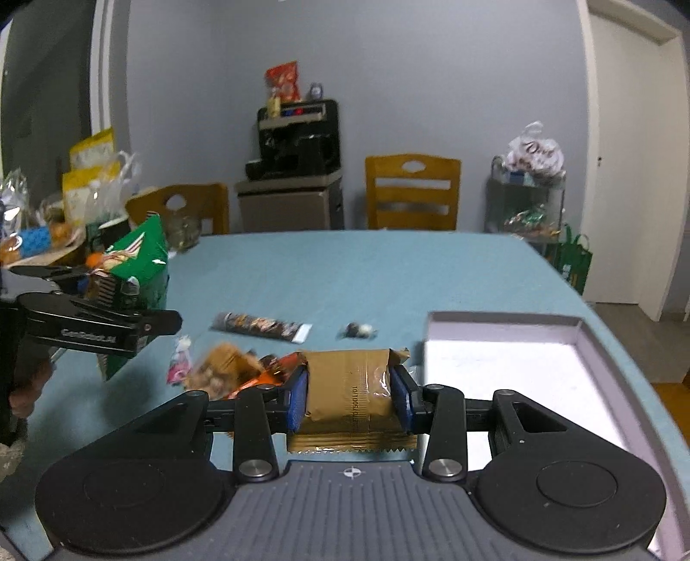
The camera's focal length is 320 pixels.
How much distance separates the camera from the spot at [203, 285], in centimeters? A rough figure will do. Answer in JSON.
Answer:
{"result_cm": 53}
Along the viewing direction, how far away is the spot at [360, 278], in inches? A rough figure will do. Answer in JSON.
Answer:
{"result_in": 20}
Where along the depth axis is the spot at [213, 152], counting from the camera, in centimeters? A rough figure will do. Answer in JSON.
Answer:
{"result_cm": 156}
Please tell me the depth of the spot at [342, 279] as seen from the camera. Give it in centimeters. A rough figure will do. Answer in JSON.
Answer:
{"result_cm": 51}
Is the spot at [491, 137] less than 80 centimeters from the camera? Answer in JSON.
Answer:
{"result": false}
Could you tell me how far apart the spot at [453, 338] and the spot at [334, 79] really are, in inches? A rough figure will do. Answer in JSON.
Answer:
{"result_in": 58}
